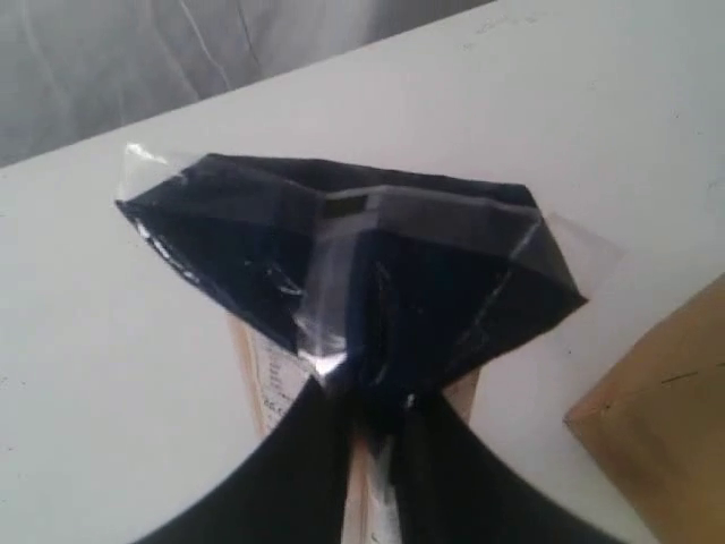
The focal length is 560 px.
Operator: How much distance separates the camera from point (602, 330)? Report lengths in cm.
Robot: 43.2 centimetres
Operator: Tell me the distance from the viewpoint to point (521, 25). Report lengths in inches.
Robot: 22.3 inches
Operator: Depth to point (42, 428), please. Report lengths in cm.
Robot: 42.9 centimetres
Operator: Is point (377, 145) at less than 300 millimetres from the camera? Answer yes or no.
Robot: no
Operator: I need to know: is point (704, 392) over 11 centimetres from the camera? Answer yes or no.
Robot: yes
